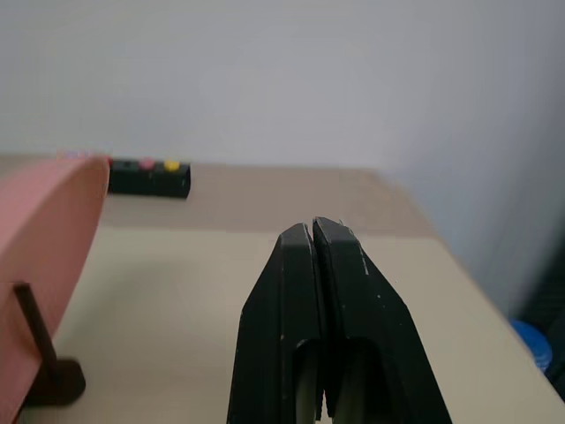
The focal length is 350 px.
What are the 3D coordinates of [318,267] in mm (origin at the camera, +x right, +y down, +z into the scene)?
(9, 12, 76)

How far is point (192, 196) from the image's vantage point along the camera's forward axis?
0.500 m

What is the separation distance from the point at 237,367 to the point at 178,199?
457mm

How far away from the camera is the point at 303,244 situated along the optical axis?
76 millimetres

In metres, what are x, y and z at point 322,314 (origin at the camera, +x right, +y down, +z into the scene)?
(0.008, 0.020, 0.067)

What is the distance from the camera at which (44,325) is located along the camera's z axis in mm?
184

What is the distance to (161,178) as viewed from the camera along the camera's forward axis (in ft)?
1.573

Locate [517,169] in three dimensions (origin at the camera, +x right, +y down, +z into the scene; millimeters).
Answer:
(526, -94, 759)

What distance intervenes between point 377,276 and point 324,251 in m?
0.012

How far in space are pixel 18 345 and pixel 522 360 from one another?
33.8cm

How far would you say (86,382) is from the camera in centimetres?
23.0

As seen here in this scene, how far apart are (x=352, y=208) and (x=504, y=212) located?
504 millimetres

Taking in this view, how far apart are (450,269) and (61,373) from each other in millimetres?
361

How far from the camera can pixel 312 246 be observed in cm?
7.8

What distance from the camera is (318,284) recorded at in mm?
72

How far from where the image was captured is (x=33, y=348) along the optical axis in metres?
0.185

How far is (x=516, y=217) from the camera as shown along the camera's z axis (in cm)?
79.4
